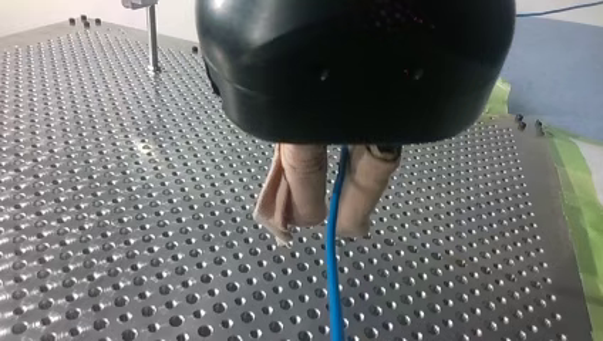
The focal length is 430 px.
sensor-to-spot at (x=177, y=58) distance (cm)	68.8
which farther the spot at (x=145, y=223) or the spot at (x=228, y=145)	spot at (x=228, y=145)
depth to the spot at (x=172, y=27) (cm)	84.6
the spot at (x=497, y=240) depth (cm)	39.1
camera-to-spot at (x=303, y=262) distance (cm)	33.6
